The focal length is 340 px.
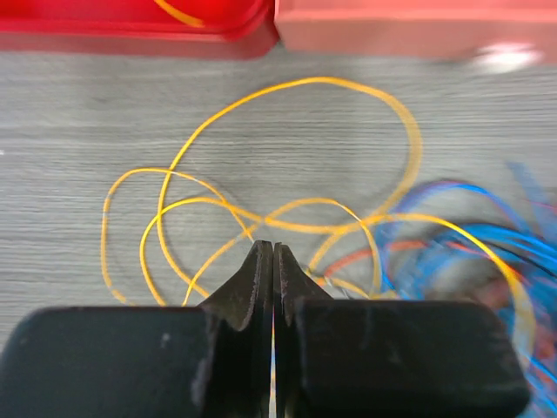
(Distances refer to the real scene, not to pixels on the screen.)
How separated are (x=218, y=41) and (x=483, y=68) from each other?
0.443 ft

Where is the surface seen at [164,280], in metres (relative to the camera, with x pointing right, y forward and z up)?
(-0.074, 0.220, -0.045)

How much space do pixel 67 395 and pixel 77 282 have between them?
231 mm

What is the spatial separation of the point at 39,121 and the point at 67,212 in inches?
2.19

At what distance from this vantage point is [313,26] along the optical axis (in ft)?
0.413

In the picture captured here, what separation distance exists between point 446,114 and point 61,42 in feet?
0.629

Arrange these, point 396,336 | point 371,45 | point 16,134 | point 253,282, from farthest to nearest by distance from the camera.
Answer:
1. point 16,134
2. point 371,45
3. point 253,282
4. point 396,336

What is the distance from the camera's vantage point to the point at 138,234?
8.37 inches

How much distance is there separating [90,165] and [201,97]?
80mm

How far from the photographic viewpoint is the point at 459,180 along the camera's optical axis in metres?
0.188

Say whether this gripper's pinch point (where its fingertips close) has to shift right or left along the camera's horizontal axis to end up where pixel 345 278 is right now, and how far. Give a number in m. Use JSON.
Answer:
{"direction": "right", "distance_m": 0.044}

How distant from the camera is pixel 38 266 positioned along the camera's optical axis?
22.5cm

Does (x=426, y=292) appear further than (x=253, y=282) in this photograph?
Yes

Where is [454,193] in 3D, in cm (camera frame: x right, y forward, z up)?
(9.8, 19.0, 1.0)

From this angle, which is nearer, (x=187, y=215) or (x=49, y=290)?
(x=187, y=215)

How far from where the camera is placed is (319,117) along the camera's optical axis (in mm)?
186

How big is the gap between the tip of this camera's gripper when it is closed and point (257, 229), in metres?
0.057

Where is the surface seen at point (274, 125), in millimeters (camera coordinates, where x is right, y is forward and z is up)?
(-3, 189, 47)

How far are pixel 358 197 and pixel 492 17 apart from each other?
105 millimetres

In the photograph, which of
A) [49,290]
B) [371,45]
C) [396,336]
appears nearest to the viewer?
[396,336]

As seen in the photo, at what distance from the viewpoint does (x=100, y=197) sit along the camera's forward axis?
20.8 centimetres

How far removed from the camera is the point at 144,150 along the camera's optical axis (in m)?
0.198

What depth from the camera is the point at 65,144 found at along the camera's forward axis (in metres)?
0.201

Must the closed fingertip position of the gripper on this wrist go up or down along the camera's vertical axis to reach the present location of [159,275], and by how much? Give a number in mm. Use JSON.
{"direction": "down", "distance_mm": 23}

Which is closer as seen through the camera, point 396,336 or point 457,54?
point 396,336

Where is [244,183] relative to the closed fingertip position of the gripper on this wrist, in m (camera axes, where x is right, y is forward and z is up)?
(-0.017, 0.049, 0.034)

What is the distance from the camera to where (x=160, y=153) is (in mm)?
198
